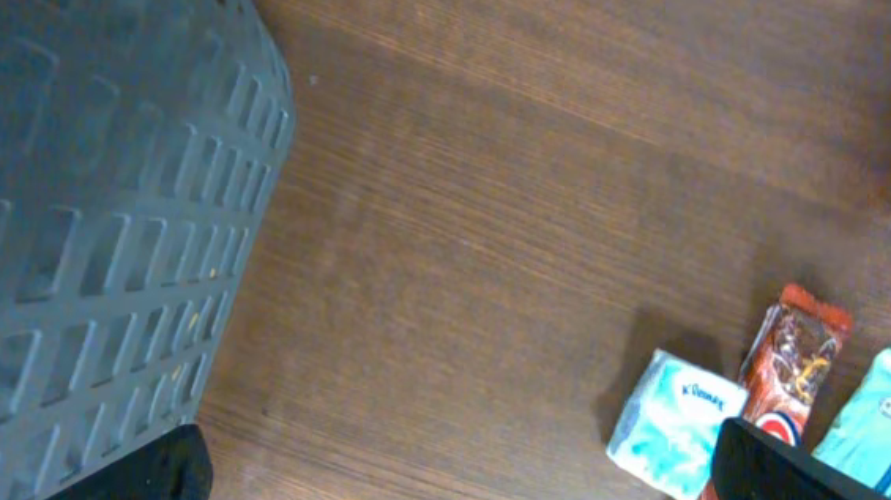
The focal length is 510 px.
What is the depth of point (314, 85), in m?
0.33
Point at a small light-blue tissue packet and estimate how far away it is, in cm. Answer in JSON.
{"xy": [682, 401], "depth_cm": 29.4}
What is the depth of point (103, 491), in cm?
7.0
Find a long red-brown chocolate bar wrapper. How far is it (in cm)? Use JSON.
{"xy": [808, 325], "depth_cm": 29.6}
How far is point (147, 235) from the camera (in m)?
0.18
